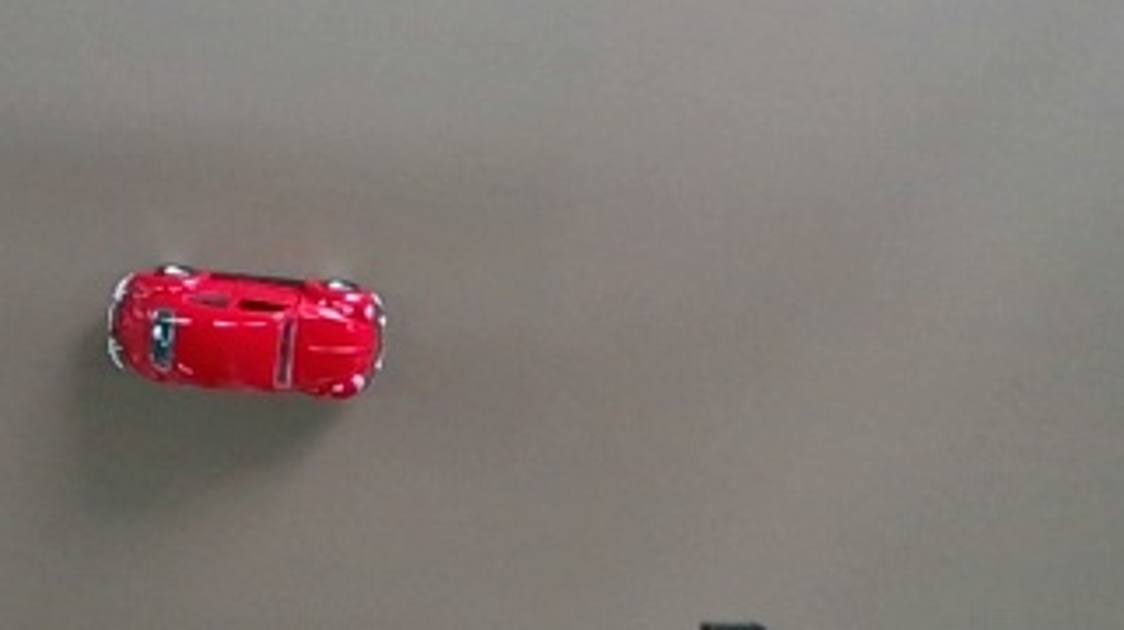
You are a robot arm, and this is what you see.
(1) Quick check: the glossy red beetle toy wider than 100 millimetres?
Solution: Nope
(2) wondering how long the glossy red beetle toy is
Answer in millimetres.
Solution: 110 millimetres
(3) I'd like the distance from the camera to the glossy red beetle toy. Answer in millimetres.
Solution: 535 millimetres
